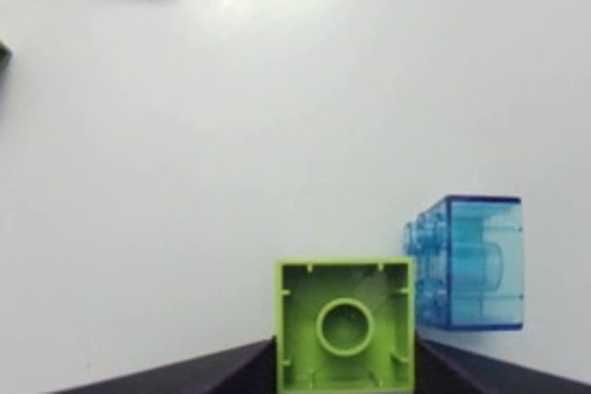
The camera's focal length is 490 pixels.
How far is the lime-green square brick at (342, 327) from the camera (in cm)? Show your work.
Real span ≈ 3.1 cm
Opposite edges: (278, 327), (413, 327)
Span in the image = 413 − 278 = 135 px
Depth = focal length × real span / span in the image = 490 × 3.1 / 135 = 11.3 cm
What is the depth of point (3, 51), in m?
0.136
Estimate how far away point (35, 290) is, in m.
0.129
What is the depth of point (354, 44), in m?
0.149
